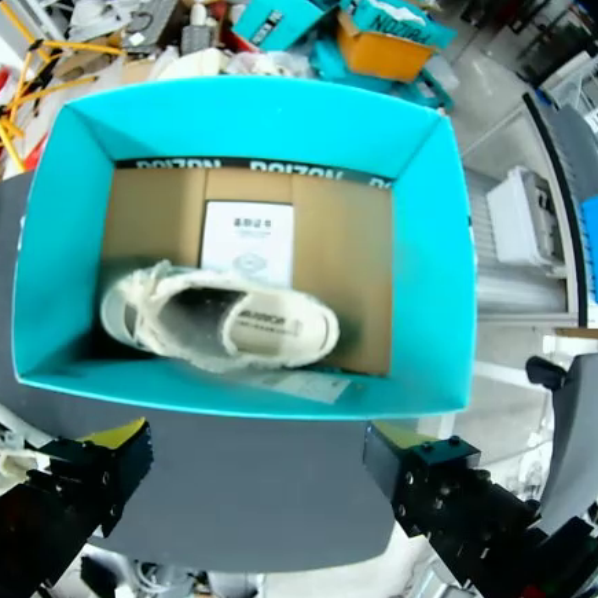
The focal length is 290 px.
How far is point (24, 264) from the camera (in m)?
0.196
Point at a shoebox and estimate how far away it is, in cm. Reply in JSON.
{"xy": [40, 205], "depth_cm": 20.3}
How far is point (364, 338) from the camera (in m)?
0.345
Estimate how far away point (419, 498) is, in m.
0.066
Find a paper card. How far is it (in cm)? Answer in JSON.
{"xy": [248, 239], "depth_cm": 34.5}
